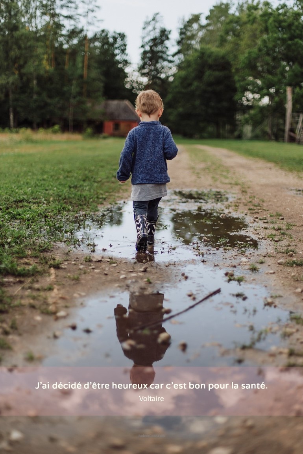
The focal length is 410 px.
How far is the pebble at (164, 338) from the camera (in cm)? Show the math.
Edges: (157, 338), (170, 338)
Actual span: about 10.7 cm
Apparent span = 170 - 157 = 13 px
Distance from the camera = focal length * actual span / apparent span = 410 * 10.7 / 13 = 337.5 cm
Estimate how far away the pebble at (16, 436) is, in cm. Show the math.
Edges: (9, 435), (23, 435)
Actual span: about 7.7 cm
Apparent span = 23 - 9 = 14 px
Distance from the camera = focal length * actual span / apparent span = 410 * 7.7 / 14 = 225.5 cm
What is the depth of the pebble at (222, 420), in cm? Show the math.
Edges: (214, 419), (227, 420)
Actual span: about 8.0 cm
Apparent span = sqrt((227 - 214)^2 + (420 - 419)^2) = 13 px
Distance from the camera = focal length * actual span / apparent span = 410 * 8.0 / 13 = 252.3 cm
